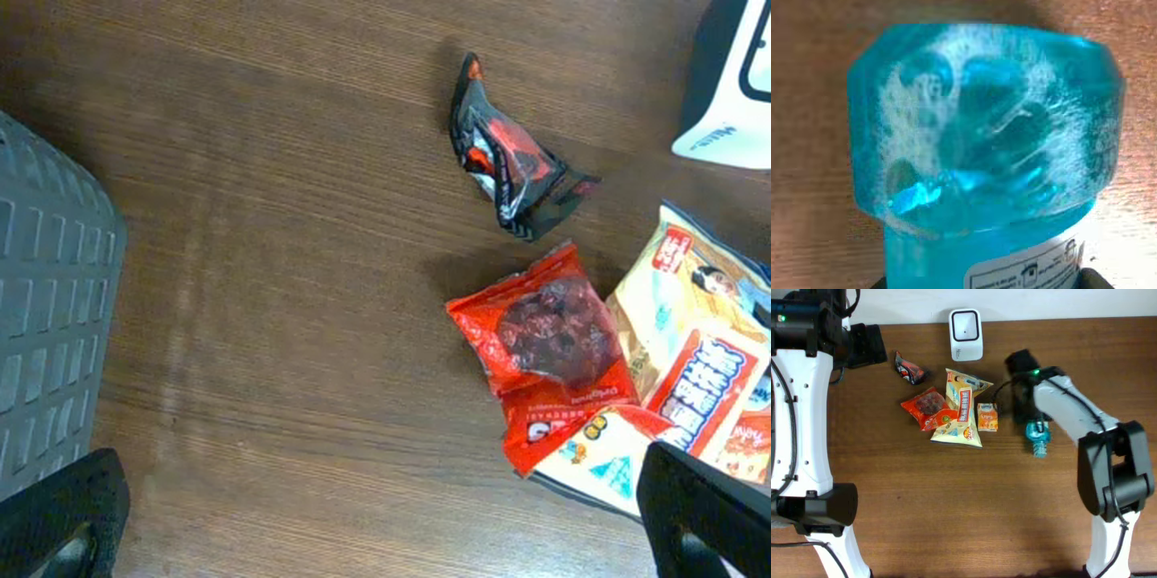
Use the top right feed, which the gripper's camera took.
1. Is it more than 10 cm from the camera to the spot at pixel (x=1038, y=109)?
No
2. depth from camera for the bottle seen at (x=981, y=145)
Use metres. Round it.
0.06 m
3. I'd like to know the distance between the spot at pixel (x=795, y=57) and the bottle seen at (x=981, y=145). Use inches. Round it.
3 in
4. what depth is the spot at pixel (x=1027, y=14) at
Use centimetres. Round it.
11 cm
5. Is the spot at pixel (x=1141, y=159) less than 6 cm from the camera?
No
